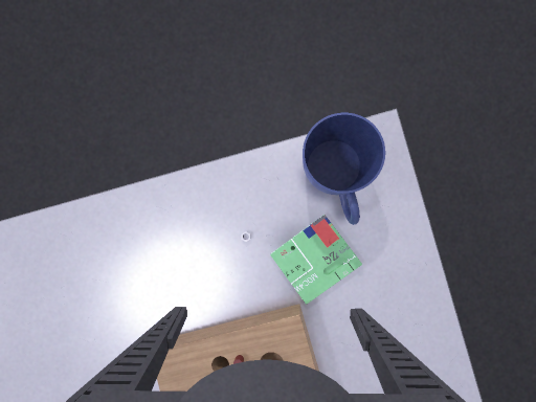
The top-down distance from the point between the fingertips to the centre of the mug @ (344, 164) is 0.131 meters.
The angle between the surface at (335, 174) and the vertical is 90°.
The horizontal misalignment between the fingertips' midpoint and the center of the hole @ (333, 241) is 0.062 meters.
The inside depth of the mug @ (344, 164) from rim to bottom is 0.092 meters.
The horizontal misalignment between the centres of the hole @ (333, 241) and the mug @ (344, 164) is 0.103 meters.
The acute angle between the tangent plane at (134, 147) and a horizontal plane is 0°.
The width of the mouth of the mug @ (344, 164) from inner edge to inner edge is 0.083 meters.
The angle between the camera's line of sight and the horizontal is 83°.
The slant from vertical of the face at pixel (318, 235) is 90°.
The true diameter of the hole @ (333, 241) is 0.012 meters.
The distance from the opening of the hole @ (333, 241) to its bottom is 0.003 meters.
